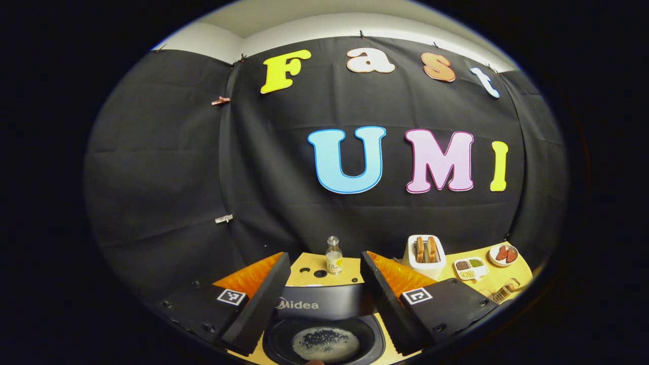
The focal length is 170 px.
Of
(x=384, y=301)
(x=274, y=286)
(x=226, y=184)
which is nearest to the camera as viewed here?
(x=384, y=301)

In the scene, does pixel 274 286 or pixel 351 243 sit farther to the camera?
pixel 351 243

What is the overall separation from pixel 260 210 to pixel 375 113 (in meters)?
0.765

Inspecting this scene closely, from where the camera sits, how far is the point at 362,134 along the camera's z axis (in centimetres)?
64.4

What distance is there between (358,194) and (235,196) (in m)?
0.635

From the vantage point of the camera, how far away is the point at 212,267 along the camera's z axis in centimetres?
58.4

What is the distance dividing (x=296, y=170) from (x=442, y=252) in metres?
0.705

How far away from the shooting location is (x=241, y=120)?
717 millimetres

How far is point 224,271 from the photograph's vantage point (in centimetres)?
64.9

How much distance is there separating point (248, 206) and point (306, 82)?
778 mm

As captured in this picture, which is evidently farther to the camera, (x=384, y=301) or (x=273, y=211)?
(x=273, y=211)

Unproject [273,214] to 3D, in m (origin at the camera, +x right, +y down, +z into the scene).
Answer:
(-0.260, 0.175, 0.773)

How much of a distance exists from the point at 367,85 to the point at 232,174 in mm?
834

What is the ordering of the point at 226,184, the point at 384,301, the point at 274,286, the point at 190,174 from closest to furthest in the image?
the point at 384,301
the point at 274,286
the point at 190,174
the point at 226,184

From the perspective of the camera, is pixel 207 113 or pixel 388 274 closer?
pixel 388 274

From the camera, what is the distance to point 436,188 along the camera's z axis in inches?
23.64

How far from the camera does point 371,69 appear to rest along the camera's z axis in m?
0.568

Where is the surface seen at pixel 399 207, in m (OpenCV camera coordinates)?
(0.331, 0.122, 0.660)

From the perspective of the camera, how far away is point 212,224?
2.151 feet

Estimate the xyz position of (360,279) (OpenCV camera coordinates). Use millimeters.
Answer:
(144, 437, 533)

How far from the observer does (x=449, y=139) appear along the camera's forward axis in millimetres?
542

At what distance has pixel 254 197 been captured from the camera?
0.784 meters

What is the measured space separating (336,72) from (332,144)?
1.367 feet
